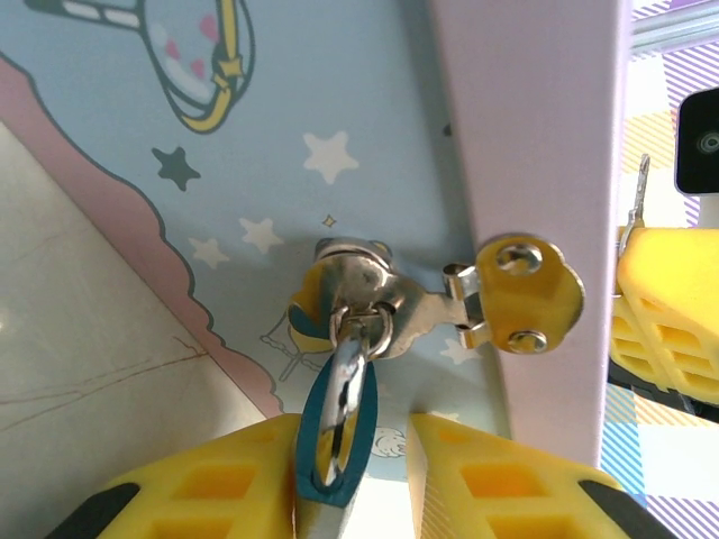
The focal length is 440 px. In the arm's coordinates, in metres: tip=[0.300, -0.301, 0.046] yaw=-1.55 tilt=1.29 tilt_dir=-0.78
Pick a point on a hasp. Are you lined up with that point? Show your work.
Hasp: pixel (418, 302)
Spot straight below the gripper: (356, 437)
Offset right in the image ≈ -0.033 m, after correcting for the viewing angle (in raw pixels, the point is right of the landing spot)
Offset up in the image ≈ 0.022 m
Image right, in the arm's axes = (cos(yaw), sin(yaw)) = (cos(-1.55), sin(-1.55)) = (0.021, -1.000)
Image up, in the arm's axes = (-sin(yaw), cos(yaw)) = (1.000, 0.021)
Move = offset right * image right + offset up * image up = -0.033 * (0.021, -1.000) + 0.022 * (1.000, 0.021) = (0.021, 0.033) m
New position = tip + move = (0.300, -0.301) + (0.021, 0.033) = (0.321, -0.268) m
Distance to move = sqrt(0.021^2 + 0.033^2) = 0.039 m
Lined up (within 0.02 m)? 0.039 >= 0.02, so no
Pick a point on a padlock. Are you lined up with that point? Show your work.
Padlock: pixel (334, 437)
Spot straight below the gripper: (356, 437)
Offset right in the image ≈ -0.028 m
Offset up in the image ≈ 0.003 m
Image right, in the arm's axes = (cos(yaw), sin(yaw)) = (cos(-1.55), sin(-1.55)) = (0.021, -1.000)
Image up, in the arm's axes = (-sin(yaw), cos(yaw)) = (1.000, 0.021)
Move = offset right * image right + offset up * image up = -0.028 * (0.021, -1.000) + 0.003 * (1.000, 0.021) = (0.002, 0.028) m
New position = tip + move = (0.300, -0.301) + (0.002, 0.028) = (0.302, -0.273) m
Distance to move = sqrt(0.002^2 + 0.028^2) = 0.028 m
Lined up (within 0.02 m)? 0.028 >= 0.02, so no
